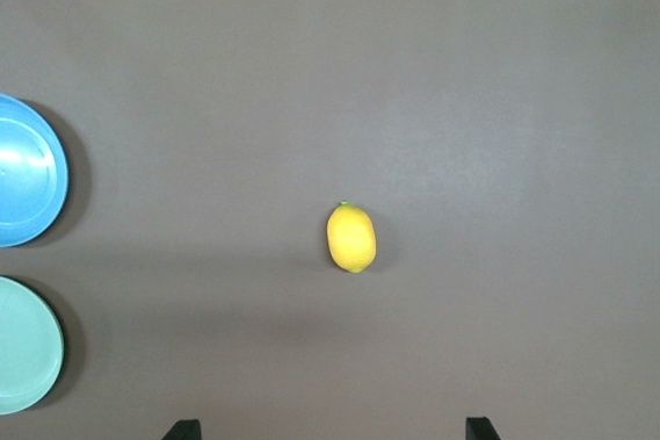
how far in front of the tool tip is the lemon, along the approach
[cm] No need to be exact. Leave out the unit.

40

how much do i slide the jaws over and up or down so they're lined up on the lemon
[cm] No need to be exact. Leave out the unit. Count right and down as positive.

0, -3

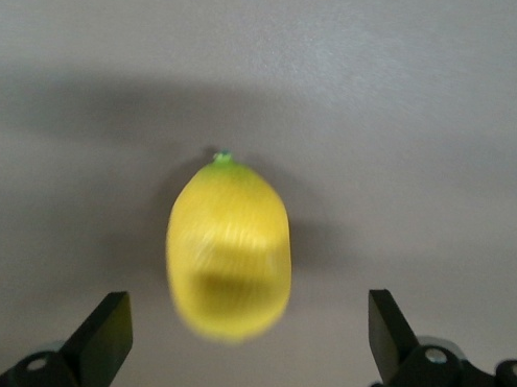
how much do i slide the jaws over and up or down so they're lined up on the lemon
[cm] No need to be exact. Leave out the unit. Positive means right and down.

-1, -2

